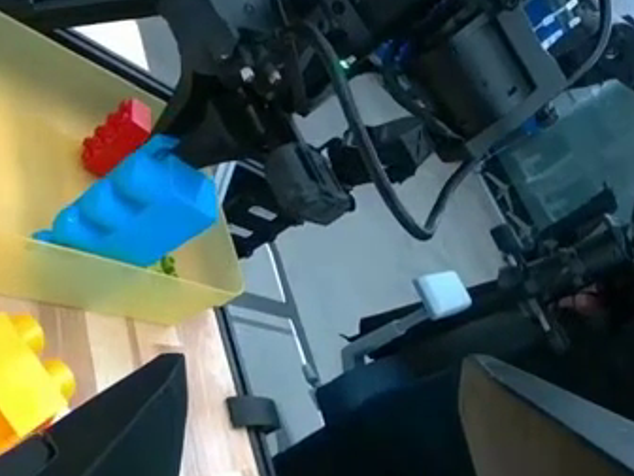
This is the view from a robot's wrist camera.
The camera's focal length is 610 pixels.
The left-right offset of the blue block with respect to the end effector is 8.8 cm left.
The gripper's remaining advance to be level with the blue block is 25.2 cm.
